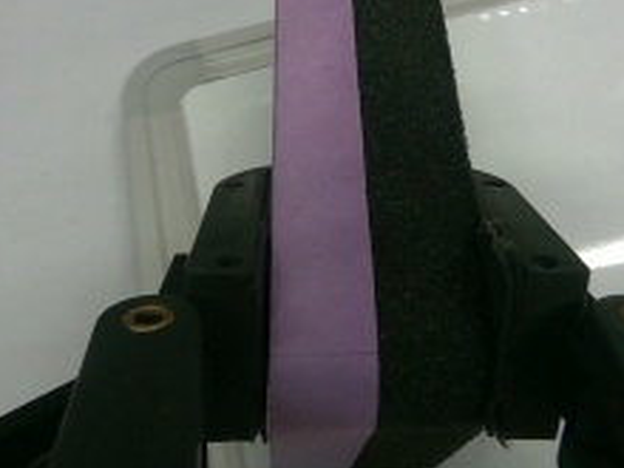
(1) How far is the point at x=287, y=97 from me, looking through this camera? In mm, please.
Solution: 83 millimetres.
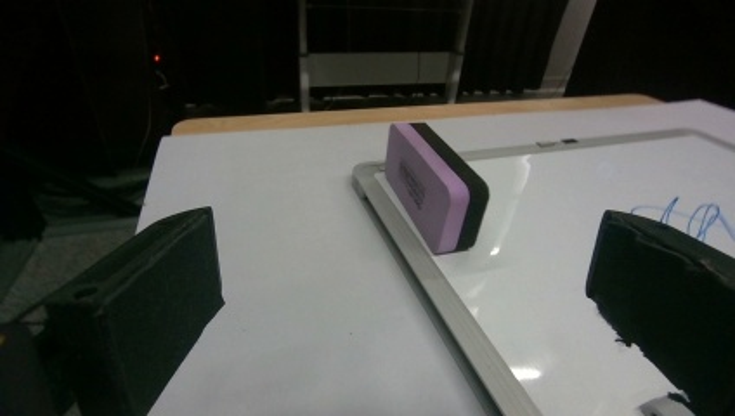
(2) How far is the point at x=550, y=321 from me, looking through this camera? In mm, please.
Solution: 212 millimetres.
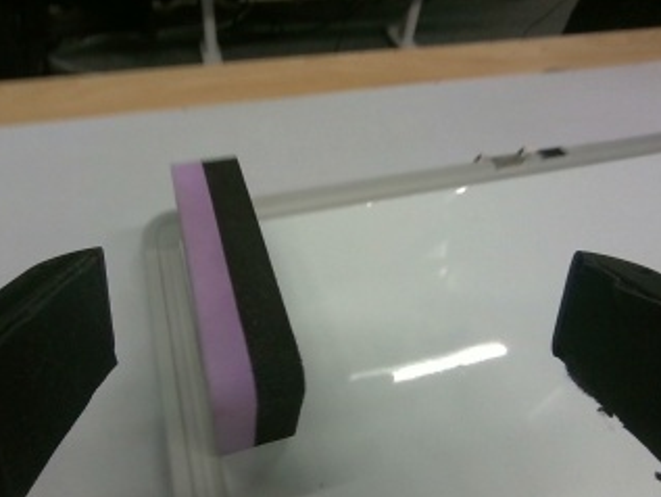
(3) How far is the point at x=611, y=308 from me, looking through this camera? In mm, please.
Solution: 82 millimetres.
